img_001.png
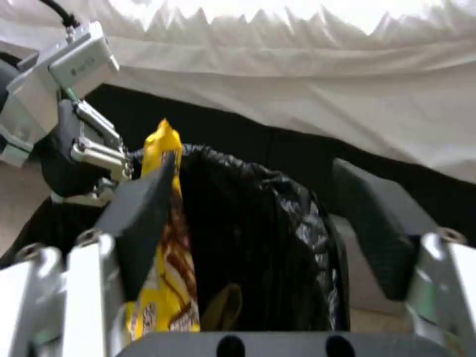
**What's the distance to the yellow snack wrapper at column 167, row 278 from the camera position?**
23.7 centimetres

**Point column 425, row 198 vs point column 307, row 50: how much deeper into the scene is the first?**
6.7 centimetres

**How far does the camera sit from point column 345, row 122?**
44.4 centimetres

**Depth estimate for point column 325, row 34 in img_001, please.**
39.1 centimetres

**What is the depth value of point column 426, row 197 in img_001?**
47.1 centimetres

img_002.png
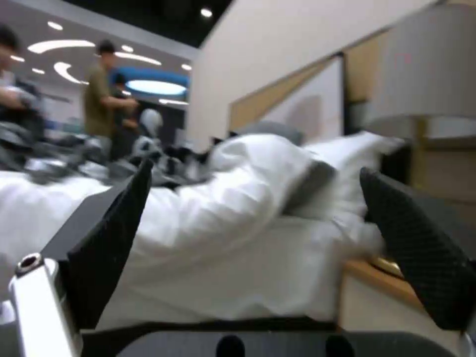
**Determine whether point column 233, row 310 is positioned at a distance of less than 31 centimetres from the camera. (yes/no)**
no

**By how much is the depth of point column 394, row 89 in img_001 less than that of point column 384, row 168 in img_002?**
51.5 centimetres

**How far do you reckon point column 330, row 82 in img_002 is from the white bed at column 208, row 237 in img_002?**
90.5 centimetres

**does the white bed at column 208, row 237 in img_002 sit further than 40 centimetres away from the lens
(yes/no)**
yes

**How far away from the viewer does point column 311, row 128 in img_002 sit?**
124.4 centimetres

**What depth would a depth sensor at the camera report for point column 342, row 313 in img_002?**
74.6 centimetres

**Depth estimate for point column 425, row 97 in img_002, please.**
58.5 centimetres

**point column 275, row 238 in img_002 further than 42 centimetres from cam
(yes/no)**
yes

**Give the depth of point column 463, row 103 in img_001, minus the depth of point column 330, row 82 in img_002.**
-74.4 centimetres

